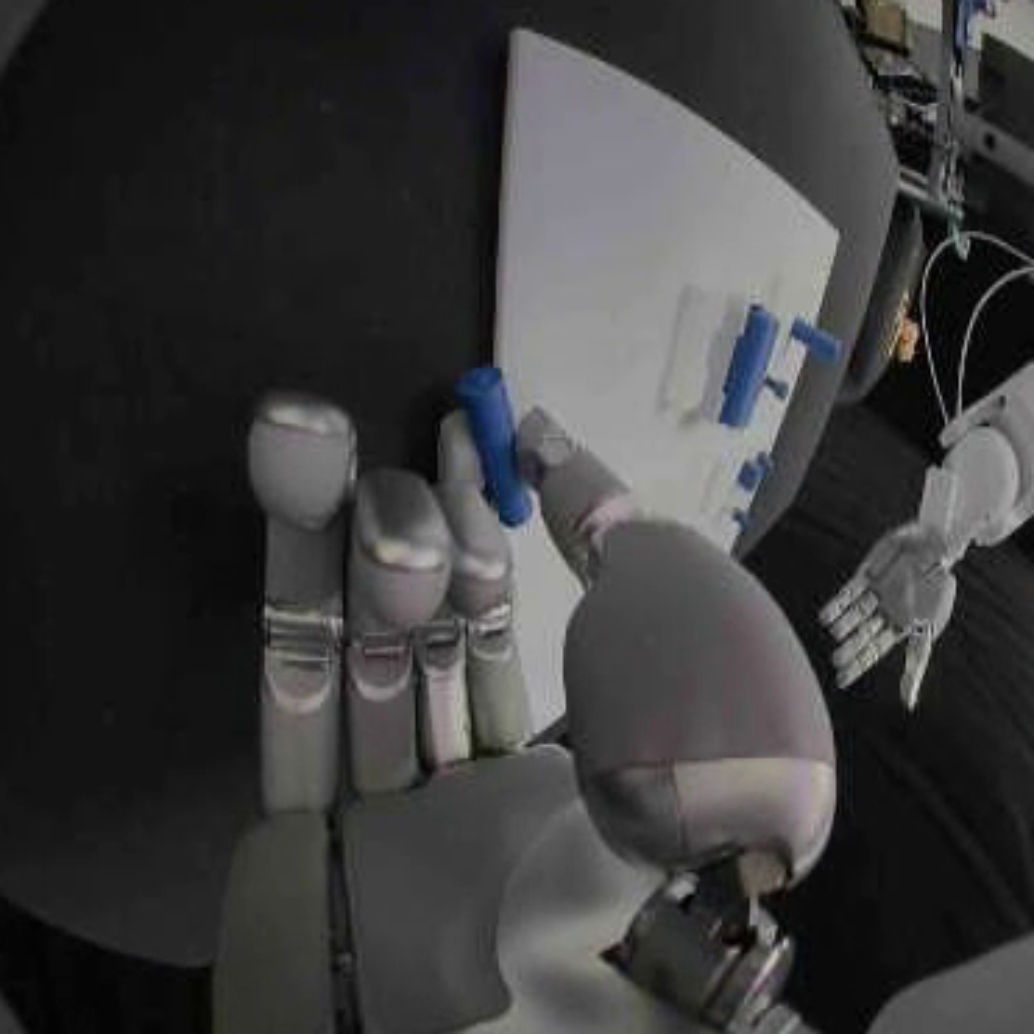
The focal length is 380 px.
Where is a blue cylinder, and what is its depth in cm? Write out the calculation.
Position in the image: (759, 333)
Endpoints: (731, 424), (764, 314)
Size in pixels = √((764 - 731)² + (424 - 314)²) = 115 px
True size ≈ 5.8 cm
Depth = focal length × true size / size in pixels = 380 × 5.8 / 115 = 19.2 cm
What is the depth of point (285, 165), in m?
0.064
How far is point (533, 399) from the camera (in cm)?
15.1
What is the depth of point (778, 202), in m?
0.186
